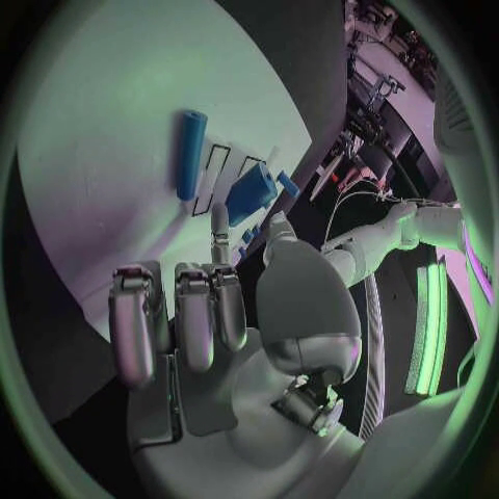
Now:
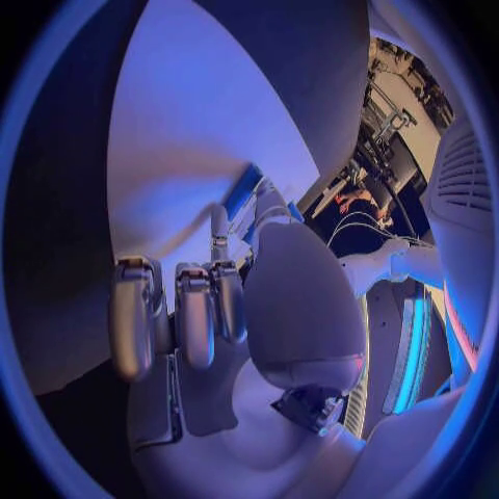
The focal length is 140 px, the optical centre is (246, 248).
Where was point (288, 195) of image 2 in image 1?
[277, 165]
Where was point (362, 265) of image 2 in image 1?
[371, 237]
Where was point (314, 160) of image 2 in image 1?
[302, 118]
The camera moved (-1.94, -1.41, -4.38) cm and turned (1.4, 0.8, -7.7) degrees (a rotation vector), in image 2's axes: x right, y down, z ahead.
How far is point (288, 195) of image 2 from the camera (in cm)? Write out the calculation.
Match in image 1: (277, 165)
Lens distortion: too large to triangulate
Depth by eye ≈ 25.6 cm
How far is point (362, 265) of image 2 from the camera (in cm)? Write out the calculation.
Match in image 1: (371, 237)
Lens distortion: too large to triangulate
Depth by eye ≈ 33.4 cm
